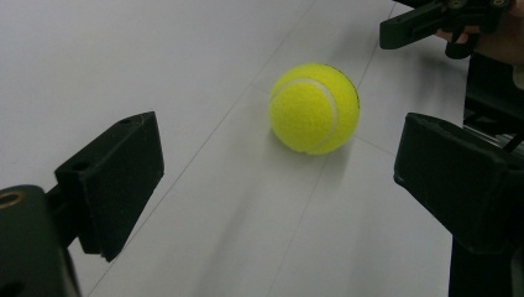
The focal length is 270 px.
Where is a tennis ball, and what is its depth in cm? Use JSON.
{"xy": [313, 111], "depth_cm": 17.2}
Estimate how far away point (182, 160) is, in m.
0.202
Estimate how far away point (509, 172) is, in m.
0.061
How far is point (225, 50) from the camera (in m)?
0.273
